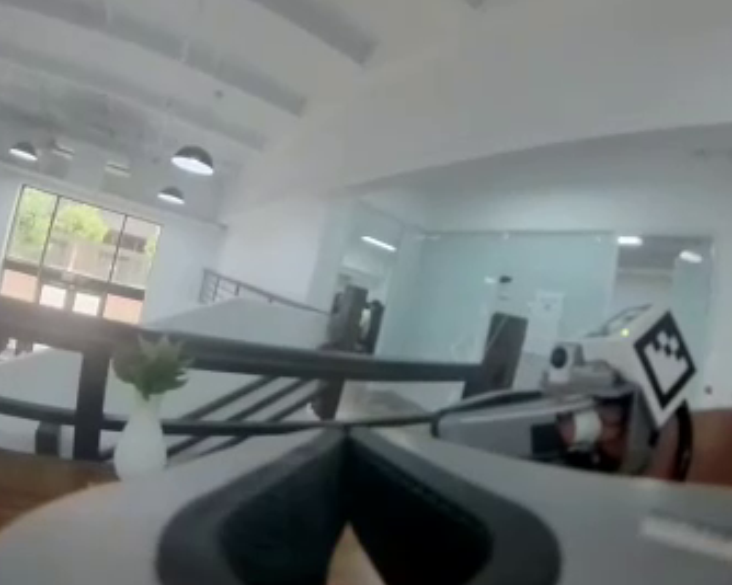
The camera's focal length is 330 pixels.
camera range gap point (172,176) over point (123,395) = 3.97 m
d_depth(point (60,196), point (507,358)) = 2.77 m
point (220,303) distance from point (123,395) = 0.97 m
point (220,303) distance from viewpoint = 2.21 m
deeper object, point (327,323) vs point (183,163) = point (183,163)
